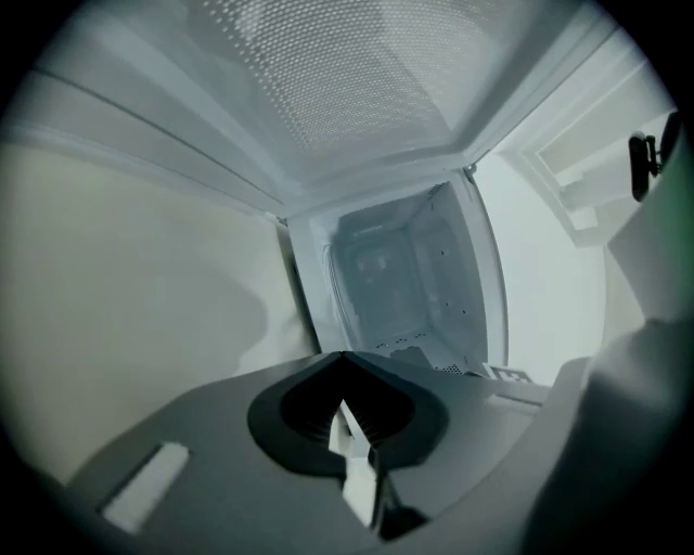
Prompt: How far is the surface at (330,204) from the surface at (316,301)?
Response: Best guess: 11.2 cm.

Prompt: From this vantage point, how far off is the surface at (249,236)?
Response: It's 14.1 cm away.

Prompt: The surface at (244,247) closer than the surface at (316,301)?
Response: Yep.

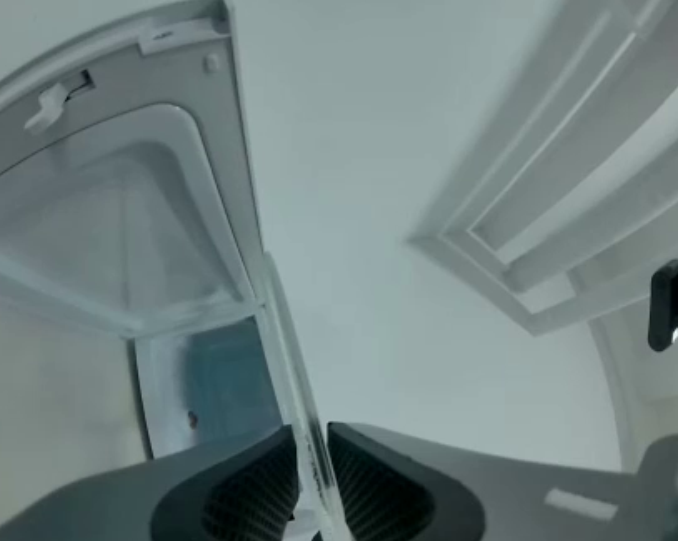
Prompt: How far is the surface at (355,125) from the surface at (309,82)?
Response: Best guess: 12.5 cm.

Prompt: From this vantage point, how far off is the surface at (355,125)?
Response: It's 44.0 cm away.

Prompt: The surface at (309,82) closer than the surface at (300,188)?
Response: Yep.

